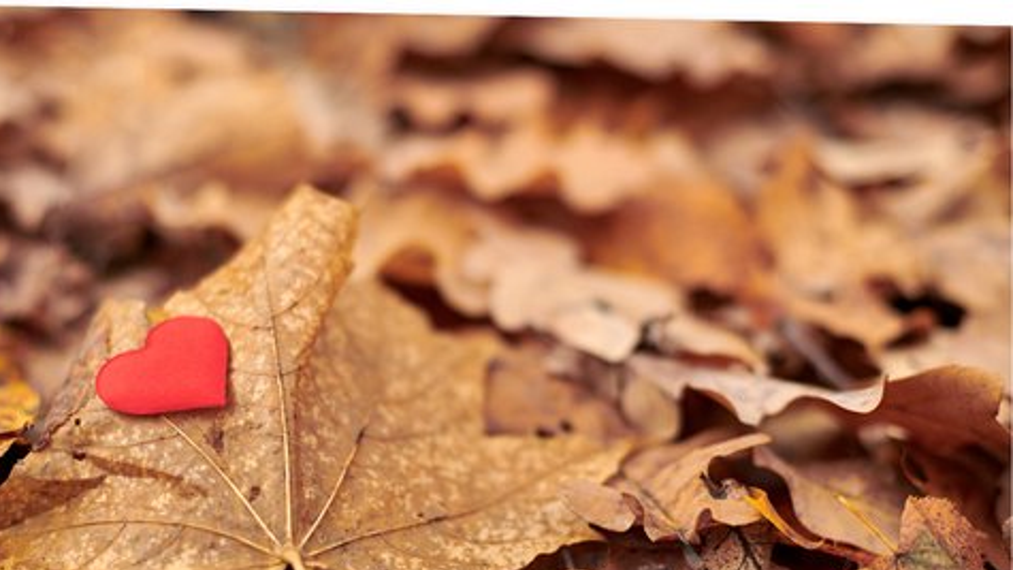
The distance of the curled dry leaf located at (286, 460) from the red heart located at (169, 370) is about 3.3 centimetres.
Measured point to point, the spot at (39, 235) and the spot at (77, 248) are 1.2 centimetres apart.
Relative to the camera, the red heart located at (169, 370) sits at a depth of 35.9 centimetres.
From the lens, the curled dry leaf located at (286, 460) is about 35.3 centimetres away.
